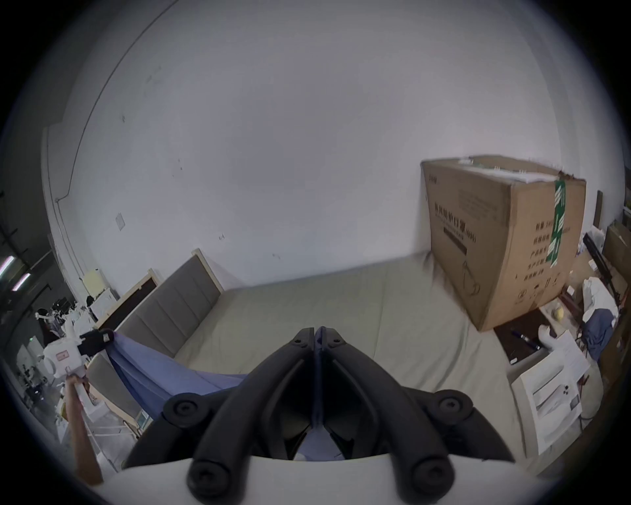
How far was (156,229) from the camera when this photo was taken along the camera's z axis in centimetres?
122.5

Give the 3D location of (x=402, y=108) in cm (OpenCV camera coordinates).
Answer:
(41.6, -69.1, 65.3)

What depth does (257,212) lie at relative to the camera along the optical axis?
1037 millimetres

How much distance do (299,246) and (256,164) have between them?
0.527 meters

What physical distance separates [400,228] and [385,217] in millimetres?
104

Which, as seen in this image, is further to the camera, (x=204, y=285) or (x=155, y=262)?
(x=155, y=262)

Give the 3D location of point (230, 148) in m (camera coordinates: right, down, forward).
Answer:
(-0.469, -0.579, 0.871)

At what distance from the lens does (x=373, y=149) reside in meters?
0.789

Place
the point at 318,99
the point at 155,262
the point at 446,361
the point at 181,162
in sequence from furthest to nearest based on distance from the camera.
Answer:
1. the point at 155,262
2. the point at 181,162
3. the point at 318,99
4. the point at 446,361

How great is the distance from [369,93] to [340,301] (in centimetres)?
101.7

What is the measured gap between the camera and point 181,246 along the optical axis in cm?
125.8

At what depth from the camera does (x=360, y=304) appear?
2.640ft

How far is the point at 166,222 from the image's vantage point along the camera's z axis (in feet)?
3.840

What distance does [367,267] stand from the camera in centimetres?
104.3

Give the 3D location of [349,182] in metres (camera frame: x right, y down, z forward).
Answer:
(0.174, -0.354, 0.887)

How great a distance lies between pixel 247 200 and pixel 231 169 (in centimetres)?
20.8

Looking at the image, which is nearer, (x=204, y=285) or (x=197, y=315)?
(x=197, y=315)

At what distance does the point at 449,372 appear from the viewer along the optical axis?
38.9cm

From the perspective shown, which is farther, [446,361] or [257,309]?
[257,309]

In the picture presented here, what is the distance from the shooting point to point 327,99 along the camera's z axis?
69.6 cm

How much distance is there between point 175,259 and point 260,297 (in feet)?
3.037

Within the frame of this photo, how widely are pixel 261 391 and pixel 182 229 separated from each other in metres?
1.507

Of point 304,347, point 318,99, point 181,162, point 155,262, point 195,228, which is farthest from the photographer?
point 155,262
